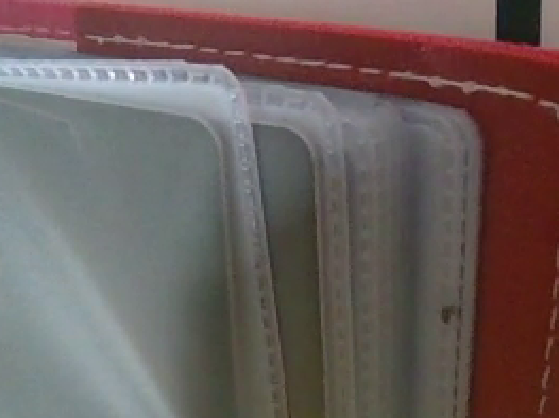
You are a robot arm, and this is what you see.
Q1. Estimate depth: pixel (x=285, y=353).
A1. Roughly 77 millimeters from the viewpoint.

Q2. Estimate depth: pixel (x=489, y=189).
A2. Roughly 68 millimeters from the viewpoint.

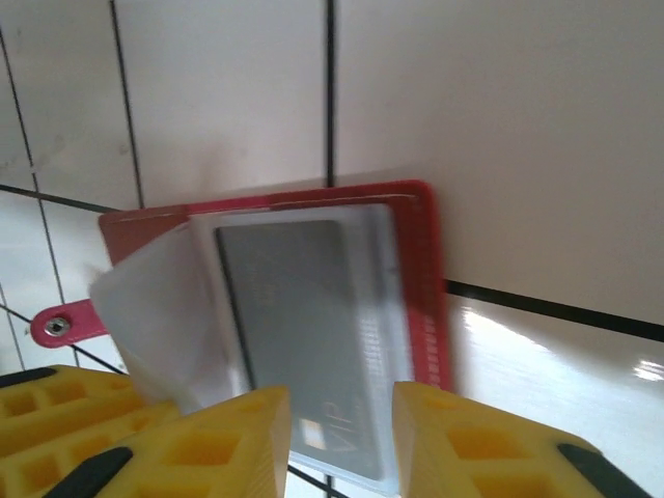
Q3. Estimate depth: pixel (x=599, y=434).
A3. Roughly 103 millimeters from the viewpoint.

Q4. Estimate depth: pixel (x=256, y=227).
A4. Roughly 131 millimeters from the viewpoint.

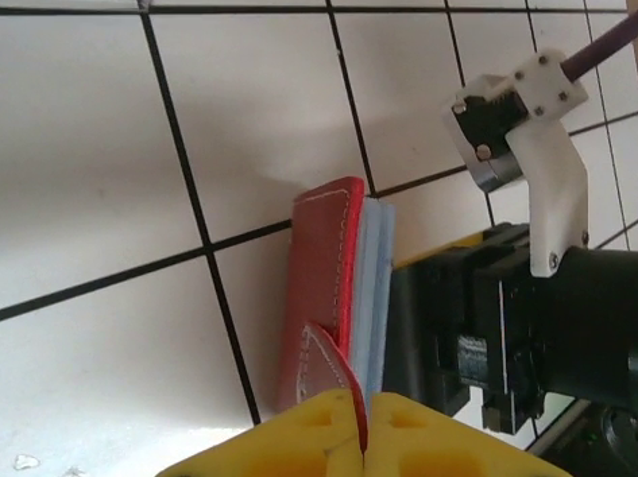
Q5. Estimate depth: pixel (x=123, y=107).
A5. Roughly 209 millimeters from the viewpoint.

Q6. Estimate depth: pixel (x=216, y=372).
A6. Roughly 228 millimeters from the viewpoint.

